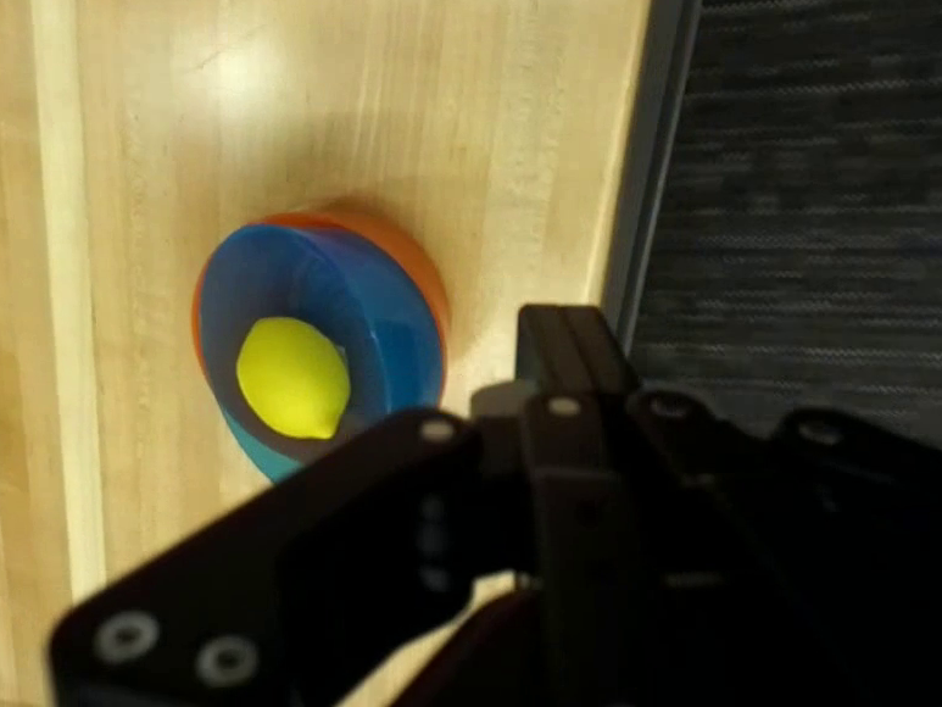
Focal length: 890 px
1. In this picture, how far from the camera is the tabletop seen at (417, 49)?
around 0.375 metres
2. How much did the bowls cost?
Can't tell from the photo
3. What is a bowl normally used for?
A bowl is normally used to hold or serve food.
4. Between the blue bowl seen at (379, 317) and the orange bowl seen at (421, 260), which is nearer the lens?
the blue bowl
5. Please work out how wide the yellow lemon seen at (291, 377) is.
around 0.053 metres
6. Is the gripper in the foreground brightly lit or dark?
Dark, mostly in shadow
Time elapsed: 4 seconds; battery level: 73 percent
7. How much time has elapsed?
The elapsed time is 4 seconds.
